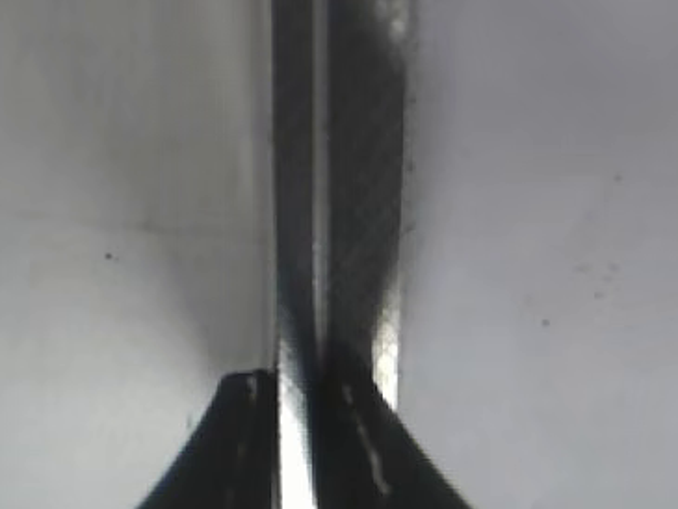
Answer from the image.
The range from the camera to the grey frame strip at (352,64) is 4 inches.
The range from the camera to point (4,60) is 4 inches.
The range from the camera to point (504,127) is 4 inches.
The range from the camera to point (190,177) is 4 inches.
The range from the camera to point (17,181) is 4 inches.
The range from the camera to point (389,145) is 4 inches.
Of point (311,491) and point (65,132), the one with the larger depth is point (311,491).
